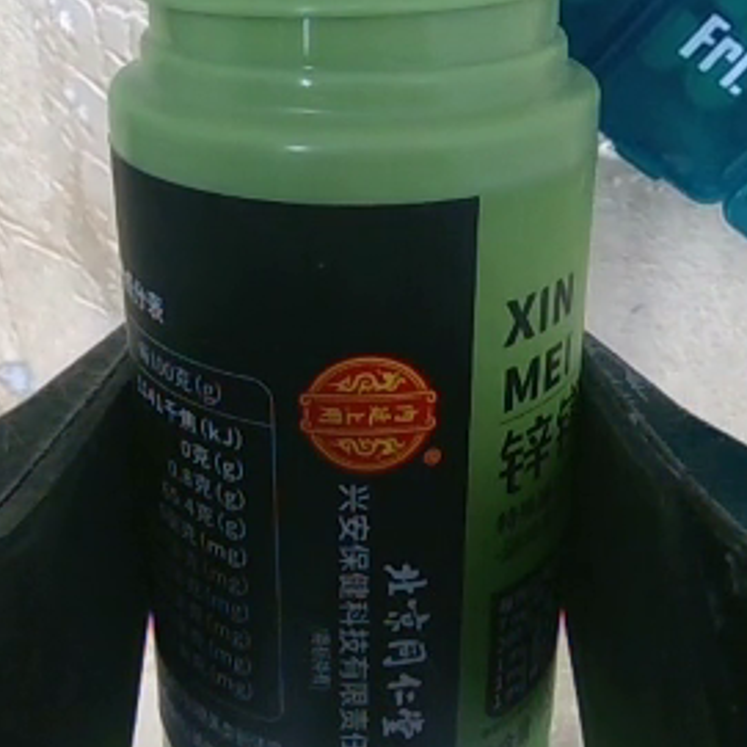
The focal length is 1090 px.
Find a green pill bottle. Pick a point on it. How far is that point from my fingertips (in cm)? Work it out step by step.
Where the fingertips would meet: at (359, 346), depth ~ 14.9 cm
Green pill bottle: at (356, 114), depth ~ 9.0 cm
Ahead = object depth - fingertip depth = 9.0 - 14.9 = -5.9 cm
Right of the fingertips ~ 0.0 cm
Down from the fingertips ~ -2.6 cm
Straight-line distance = sqrt(ahead**2 + right**2 + down**2) = sqrt((-5.9)**2 + 0.0**2 + (-2.6)**2) = 6.4 cm
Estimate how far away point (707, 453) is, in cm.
9.7
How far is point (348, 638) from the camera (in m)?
0.105
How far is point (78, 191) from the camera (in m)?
0.198
